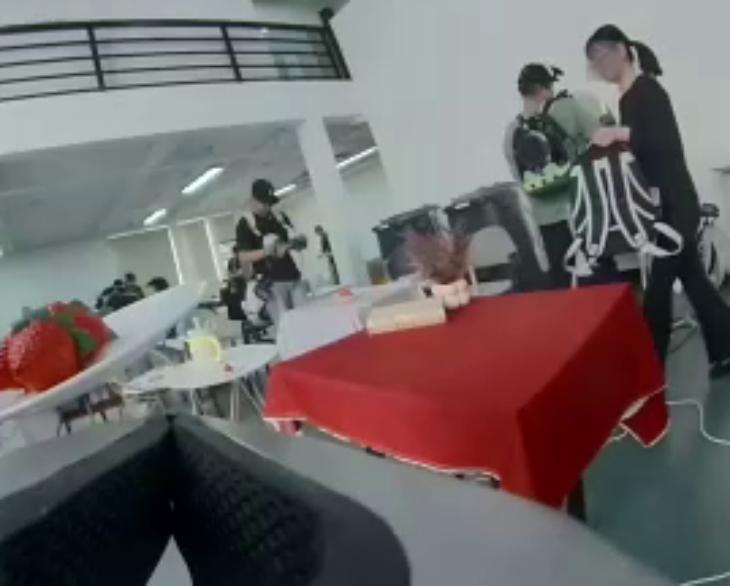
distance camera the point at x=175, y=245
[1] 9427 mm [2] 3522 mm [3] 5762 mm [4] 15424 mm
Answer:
[3] 5762 mm
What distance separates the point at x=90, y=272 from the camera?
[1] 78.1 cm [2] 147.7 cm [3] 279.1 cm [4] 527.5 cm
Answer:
[4] 527.5 cm
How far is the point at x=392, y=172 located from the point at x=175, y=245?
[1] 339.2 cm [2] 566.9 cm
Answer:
[1] 339.2 cm
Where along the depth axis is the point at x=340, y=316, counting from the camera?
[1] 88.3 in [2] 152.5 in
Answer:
[1] 88.3 in
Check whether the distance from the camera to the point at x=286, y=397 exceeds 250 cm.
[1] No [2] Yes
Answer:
[1] No
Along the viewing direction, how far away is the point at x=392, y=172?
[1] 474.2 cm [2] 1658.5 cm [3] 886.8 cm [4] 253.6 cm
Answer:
[1] 474.2 cm
